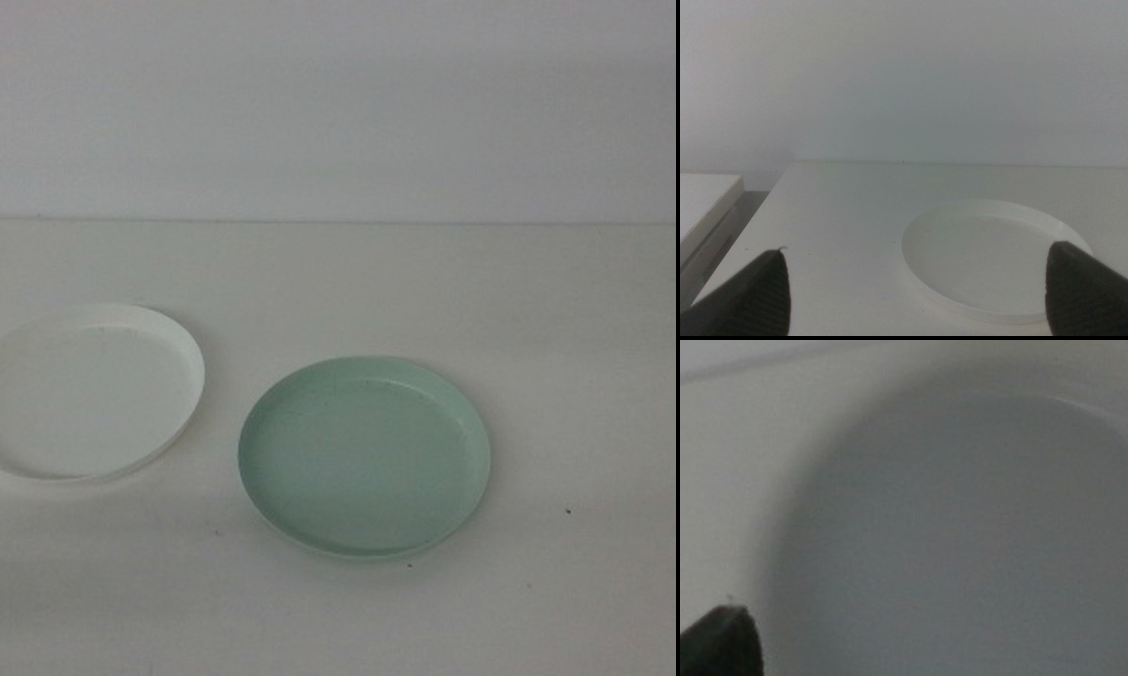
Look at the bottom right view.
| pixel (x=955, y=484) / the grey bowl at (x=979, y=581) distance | 4.3cm. |
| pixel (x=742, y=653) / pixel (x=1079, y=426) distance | 28.7cm. |
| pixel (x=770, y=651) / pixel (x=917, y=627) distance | 6.2cm. |
